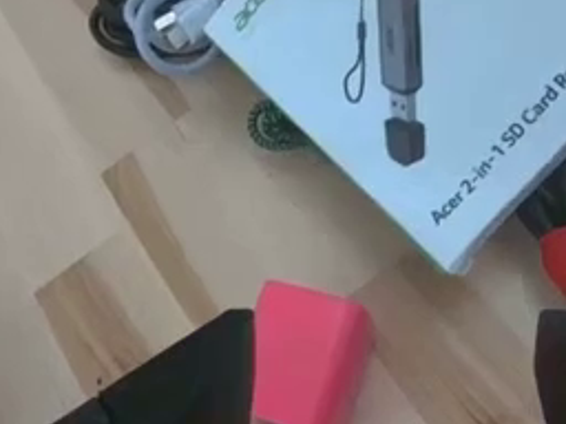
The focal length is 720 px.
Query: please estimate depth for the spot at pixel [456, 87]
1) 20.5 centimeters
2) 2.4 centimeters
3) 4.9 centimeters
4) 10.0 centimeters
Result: 1
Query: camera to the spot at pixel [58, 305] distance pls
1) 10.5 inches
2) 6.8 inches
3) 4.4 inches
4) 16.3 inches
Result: 1
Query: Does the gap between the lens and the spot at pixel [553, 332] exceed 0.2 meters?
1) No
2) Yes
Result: 1
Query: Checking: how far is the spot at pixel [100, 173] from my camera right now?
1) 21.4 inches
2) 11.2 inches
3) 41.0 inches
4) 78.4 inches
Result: 2
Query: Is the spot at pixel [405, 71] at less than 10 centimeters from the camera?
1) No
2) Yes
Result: 1
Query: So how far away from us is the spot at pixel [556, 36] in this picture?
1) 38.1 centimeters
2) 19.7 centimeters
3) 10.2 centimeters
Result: 2
